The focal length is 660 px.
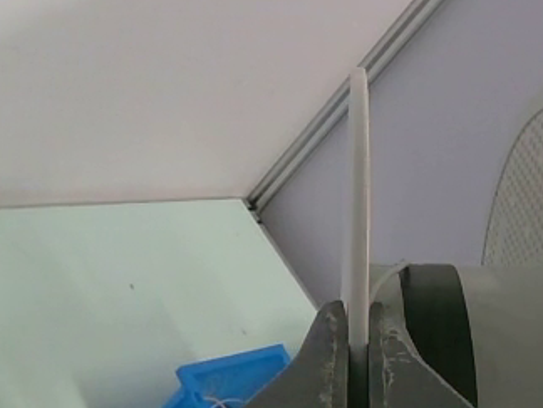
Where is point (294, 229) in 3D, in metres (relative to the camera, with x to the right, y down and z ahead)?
(0.042, 0.045, 1.159)

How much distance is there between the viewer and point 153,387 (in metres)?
0.774

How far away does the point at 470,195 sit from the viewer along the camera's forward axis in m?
0.944

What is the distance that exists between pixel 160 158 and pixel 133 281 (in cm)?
17.8

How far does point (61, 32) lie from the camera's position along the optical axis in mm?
680

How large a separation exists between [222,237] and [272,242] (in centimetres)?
12.9

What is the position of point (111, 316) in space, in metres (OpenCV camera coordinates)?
(-0.189, 0.135, 0.813)

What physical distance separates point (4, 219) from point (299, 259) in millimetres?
494

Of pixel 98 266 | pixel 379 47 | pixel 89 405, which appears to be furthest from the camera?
pixel 379 47

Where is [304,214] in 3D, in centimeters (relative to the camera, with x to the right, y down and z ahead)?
(5.9, 1.8, 114.5)

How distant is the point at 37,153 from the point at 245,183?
405mm

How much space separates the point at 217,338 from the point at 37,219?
0.880 feet

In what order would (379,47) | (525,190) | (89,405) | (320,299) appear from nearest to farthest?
(525,190) → (89,405) → (379,47) → (320,299)

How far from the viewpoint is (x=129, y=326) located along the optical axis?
817mm

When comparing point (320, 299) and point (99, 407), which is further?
point (320, 299)

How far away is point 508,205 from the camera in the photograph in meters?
0.208

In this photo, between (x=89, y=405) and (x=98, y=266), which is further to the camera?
(x=98, y=266)

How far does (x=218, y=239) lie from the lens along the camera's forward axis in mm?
1031

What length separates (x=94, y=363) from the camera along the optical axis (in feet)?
2.472

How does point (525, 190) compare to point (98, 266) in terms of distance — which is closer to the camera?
point (525, 190)

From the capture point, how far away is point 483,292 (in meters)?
0.174

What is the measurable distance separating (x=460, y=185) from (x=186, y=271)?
416 millimetres

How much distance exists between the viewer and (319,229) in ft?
3.692
